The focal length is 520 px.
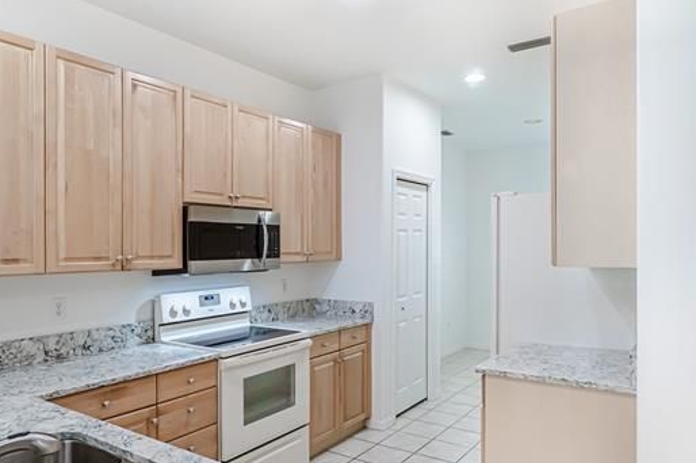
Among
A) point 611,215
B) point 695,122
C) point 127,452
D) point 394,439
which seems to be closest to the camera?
point 127,452

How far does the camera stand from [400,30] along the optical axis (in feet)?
10.9

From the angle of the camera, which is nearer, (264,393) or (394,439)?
(264,393)

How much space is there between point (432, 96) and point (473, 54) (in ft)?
3.37

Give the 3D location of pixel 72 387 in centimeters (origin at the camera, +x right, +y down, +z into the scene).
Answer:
(-116, 66, 211)

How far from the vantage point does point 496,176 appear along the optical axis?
709 centimetres

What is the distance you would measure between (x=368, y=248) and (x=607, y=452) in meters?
2.41

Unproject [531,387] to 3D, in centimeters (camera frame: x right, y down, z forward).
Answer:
(79, 69, 223)

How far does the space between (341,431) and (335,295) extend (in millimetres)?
1098

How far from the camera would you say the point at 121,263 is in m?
2.65

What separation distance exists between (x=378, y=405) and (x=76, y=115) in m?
2.93

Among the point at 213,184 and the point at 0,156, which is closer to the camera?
the point at 0,156

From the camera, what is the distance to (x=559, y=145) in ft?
7.60

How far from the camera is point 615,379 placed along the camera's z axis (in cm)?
209

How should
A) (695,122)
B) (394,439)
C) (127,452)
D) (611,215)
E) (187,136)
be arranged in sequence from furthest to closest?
(394,439)
(187,136)
(611,215)
(695,122)
(127,452)

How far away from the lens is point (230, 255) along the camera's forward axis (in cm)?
324

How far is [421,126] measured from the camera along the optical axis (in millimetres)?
4680

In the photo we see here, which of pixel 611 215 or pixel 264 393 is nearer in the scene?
pixel 611 215

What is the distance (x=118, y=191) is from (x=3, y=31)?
82 centimetres

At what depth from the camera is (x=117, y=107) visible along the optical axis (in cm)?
266

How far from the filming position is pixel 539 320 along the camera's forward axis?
116 inches

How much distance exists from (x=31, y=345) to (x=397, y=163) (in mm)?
2878

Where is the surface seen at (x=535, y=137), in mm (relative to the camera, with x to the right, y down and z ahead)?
(2269, -1114, 6482)
